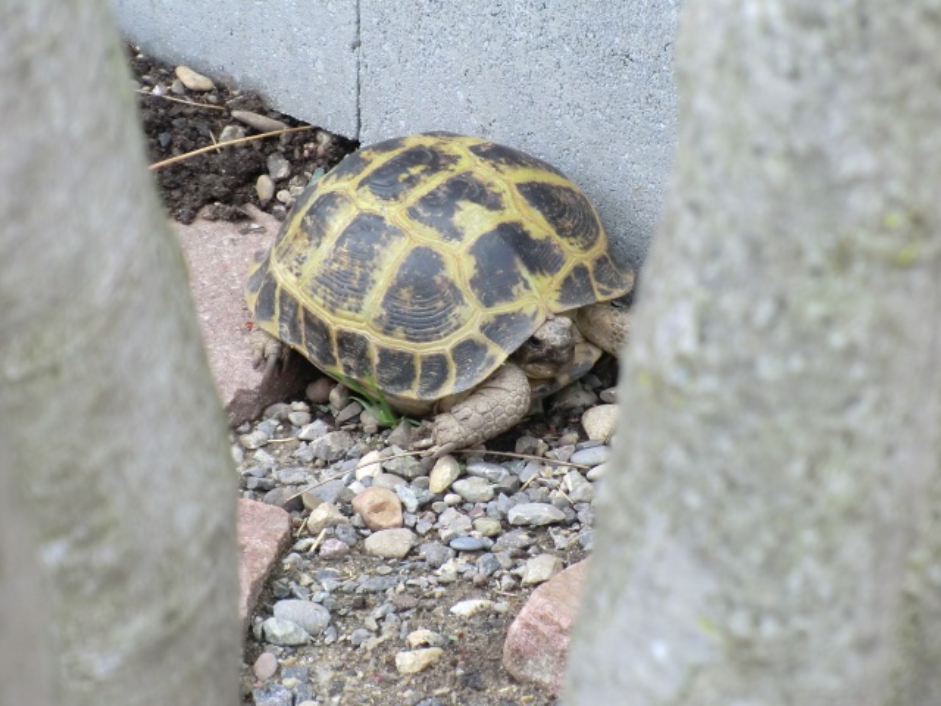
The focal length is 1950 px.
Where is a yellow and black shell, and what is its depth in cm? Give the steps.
Position in the image: (431, 265)
Edge pixels: (249, 303), (602, 227)
Size in the image = sqrt((602 - 249)^2 + (303 - 227)^2) = 361 px
Physical size: about 16.2 cm
Depth = focal length * physical size / size in the image = 1950 * 16.2 / 361 = 87.5 cm
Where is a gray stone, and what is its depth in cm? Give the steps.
Position in the image: (303, 615)
Edge pixels: (274, 606), (328, 622)
Size in the image = sqrt((328 - 274)^2 + (622 - 606)^2) = 56 px
Physical size: about 2.2 cm
Depth = focal length * physical size / size in the image = 1950 * 2.2 / 56 = 76.6 cm
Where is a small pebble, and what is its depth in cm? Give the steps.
Position in the image: (534, 514)
Edge pixels: (507, 515), (563, 514)
Size in the image = sqrt((563 - 507)^2 + (515 - 514)^2) = 56 px
Physical size: about 2.3 cm
Depth = focal length * physical size / size in the image = 1950 * 2.3 / 56 = 80.1 cm
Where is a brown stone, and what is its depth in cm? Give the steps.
Position in the image: (231, 312)
Edge pixels: (213, 221), (258, 415)
Size in the image = sqrt((258 - 213)^2 + (415 - 221)^2) = 199 px
Physical size: about 9.9 cm
Depth = focal length * physical size / size in the image = 1950 * 9.9 / 199 = 97.0 cm
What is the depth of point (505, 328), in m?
0.856
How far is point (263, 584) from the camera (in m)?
0.769
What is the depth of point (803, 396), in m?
0.450
